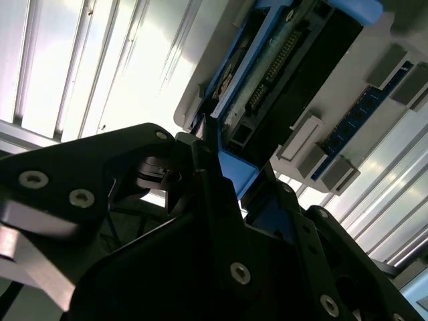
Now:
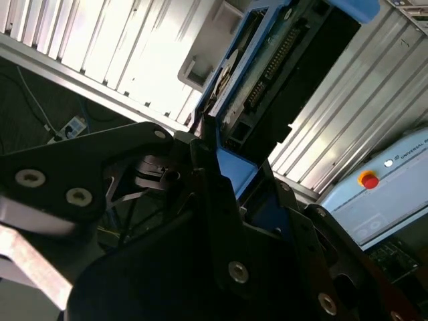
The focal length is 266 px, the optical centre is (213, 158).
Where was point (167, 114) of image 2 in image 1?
hidden
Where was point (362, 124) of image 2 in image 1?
out of view
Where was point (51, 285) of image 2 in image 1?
on the gripper
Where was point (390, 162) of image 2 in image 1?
out of view
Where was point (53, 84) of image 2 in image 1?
hidden
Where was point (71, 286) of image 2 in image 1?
on the gripper
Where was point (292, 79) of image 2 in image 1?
moved
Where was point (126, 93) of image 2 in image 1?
hidden
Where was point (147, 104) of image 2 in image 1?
hidden
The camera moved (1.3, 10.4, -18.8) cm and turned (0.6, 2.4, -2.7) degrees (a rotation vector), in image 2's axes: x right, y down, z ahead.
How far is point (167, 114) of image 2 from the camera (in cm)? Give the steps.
Same point in image 1: hidden, so can't triangulate
Depth by eye ≈ 49.7 cm
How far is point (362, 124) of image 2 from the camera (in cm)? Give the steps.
Same point in image 1: out of view, so can't triangulate
Depth by eye ≈ 52.3 cm
